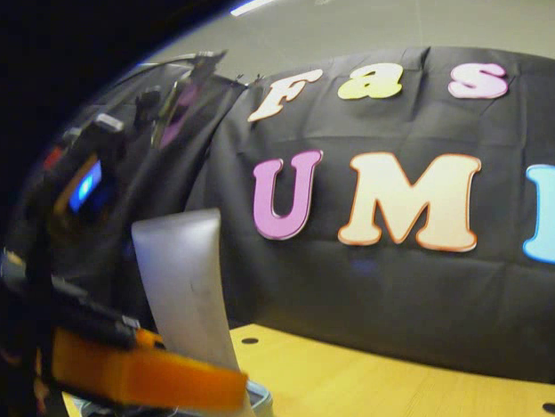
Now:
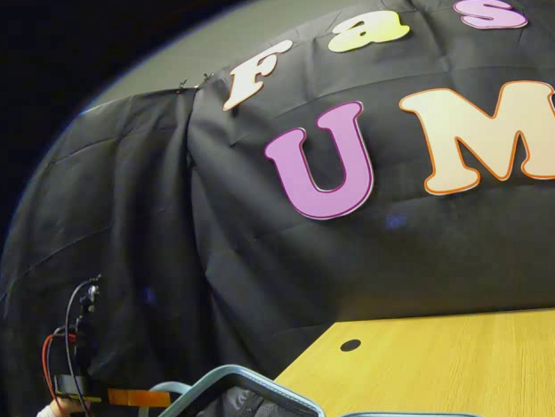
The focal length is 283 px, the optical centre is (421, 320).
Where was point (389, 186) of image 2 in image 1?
[317, 226]
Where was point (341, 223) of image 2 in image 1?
[279, 245]
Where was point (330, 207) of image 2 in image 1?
[274, 229]
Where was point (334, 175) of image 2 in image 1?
[286, 205]
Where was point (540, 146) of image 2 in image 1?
[440, 218]
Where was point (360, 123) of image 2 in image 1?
[315, 170]
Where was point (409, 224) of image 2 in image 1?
[321, 261]
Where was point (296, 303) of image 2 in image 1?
[231, 297]
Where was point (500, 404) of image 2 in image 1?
[304, 405]
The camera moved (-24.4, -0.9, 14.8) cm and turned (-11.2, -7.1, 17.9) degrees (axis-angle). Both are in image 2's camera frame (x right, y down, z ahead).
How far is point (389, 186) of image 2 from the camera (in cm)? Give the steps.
Match in image 1: (317, 226)
Lens distortion: too large to triangulate
Estimated depth ~ 57.9 cm
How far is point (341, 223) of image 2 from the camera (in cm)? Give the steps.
Match in image 1: (279, 245)
Lens distortion: too large to triangulate
Estimated depth ~ 64.5 cm
